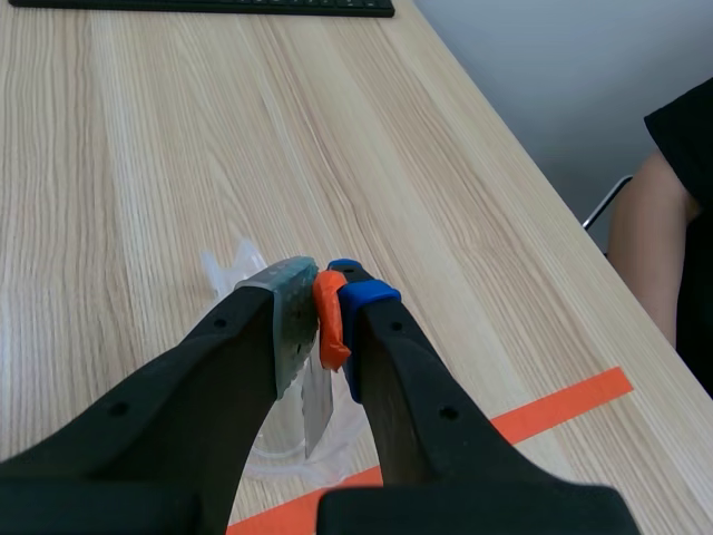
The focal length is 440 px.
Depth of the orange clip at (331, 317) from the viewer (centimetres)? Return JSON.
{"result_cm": 10.7}
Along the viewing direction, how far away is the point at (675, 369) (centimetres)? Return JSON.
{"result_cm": 35.3}
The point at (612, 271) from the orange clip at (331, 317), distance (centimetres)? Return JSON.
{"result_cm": 37.6}
